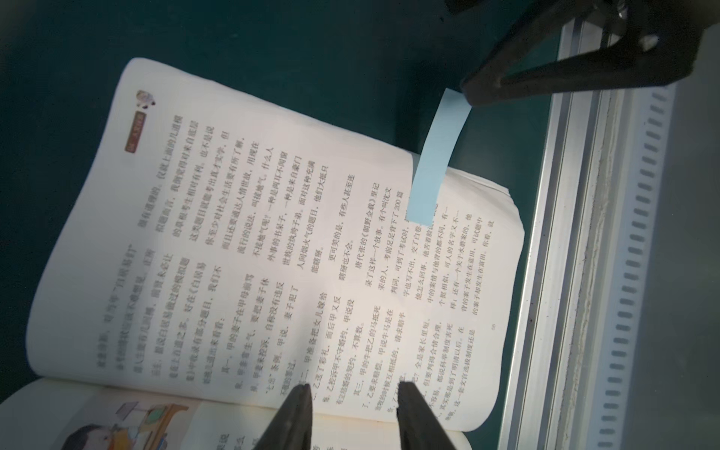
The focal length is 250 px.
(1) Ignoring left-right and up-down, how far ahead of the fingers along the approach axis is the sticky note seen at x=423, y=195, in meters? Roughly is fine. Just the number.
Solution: 0.10
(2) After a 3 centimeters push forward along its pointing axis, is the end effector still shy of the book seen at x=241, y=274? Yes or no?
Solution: Yes.
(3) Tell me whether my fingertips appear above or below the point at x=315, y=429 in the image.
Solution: Above.
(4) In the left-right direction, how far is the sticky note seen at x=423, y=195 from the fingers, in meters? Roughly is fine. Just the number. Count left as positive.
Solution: -0.04
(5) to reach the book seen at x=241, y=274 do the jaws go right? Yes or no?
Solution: No.
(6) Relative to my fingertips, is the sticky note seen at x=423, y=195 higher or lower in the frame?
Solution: Higher.
